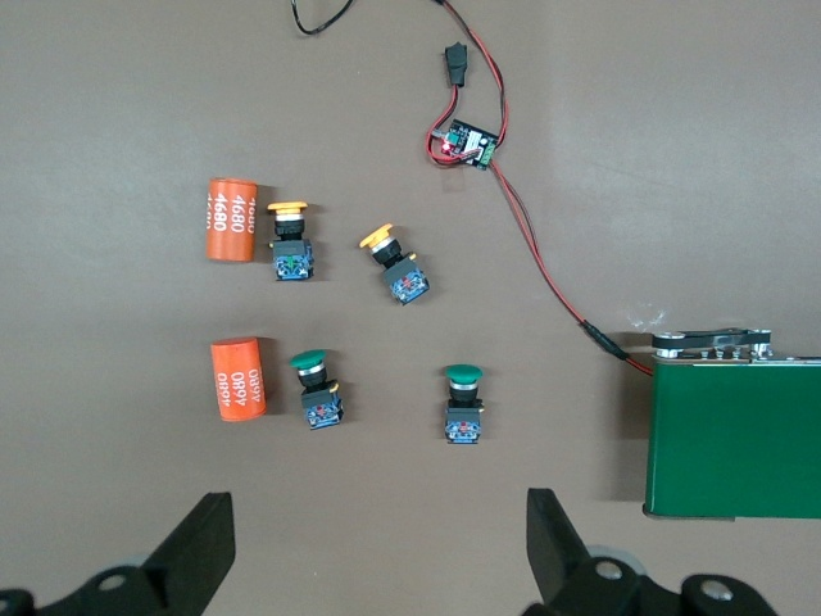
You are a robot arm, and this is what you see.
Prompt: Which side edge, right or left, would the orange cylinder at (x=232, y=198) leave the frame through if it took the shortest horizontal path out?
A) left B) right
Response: A

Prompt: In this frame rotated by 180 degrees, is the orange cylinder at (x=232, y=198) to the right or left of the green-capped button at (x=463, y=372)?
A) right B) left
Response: A

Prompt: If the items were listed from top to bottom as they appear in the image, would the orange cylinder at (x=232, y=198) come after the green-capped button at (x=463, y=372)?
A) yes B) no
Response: B

